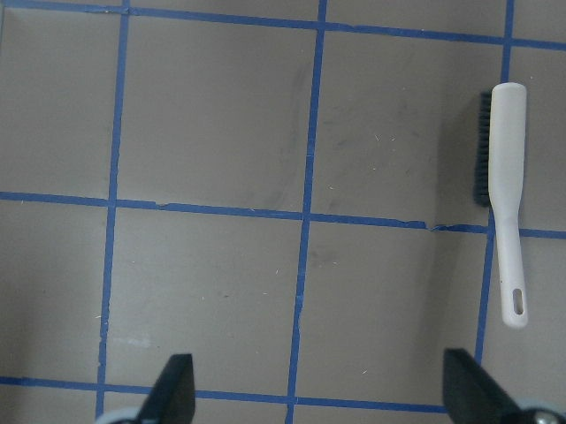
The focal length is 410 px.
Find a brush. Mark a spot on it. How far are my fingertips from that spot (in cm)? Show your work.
Where the fingertips would meet: pixel (315, 361), depth ≈ 16.0 cm
Brush: pixel (508, 194), depth ≈ 46.5 cm
Forward = object depth − fingertip depth = 46.5 − 16.0 = 30.5 cm
Right of the fingertips ≈ 24.2 cm
Down from the fingertips ≈ -7.9 cm
Straight-line distance = √(forward² + right² + down²) = √(30.5² + 24.2² + (-7.9)²) = 39.7 cm
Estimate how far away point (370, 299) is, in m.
0.52
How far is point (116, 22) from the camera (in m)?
0.50
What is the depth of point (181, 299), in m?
0.52
